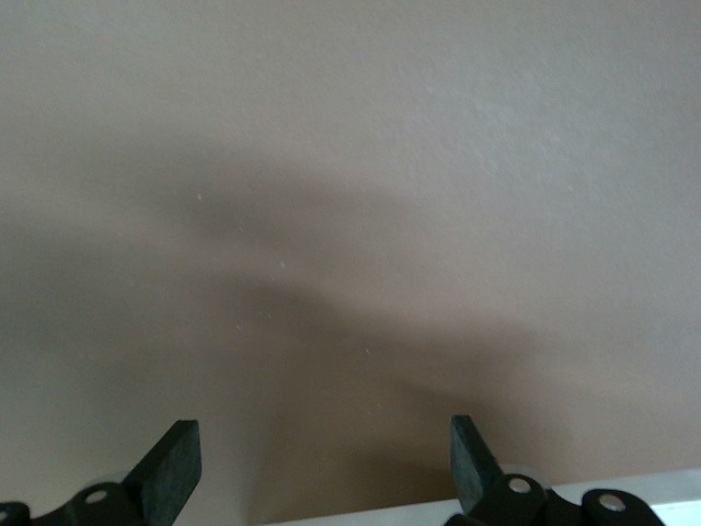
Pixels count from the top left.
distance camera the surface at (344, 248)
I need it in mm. 260 millimeters
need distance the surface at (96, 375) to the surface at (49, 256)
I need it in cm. 8.7 centimeters
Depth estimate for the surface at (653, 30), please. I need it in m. 0.221 meters
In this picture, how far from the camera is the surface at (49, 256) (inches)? 10.7 inches
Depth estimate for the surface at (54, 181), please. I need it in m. 0.258 meters
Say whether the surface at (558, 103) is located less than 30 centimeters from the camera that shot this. yep
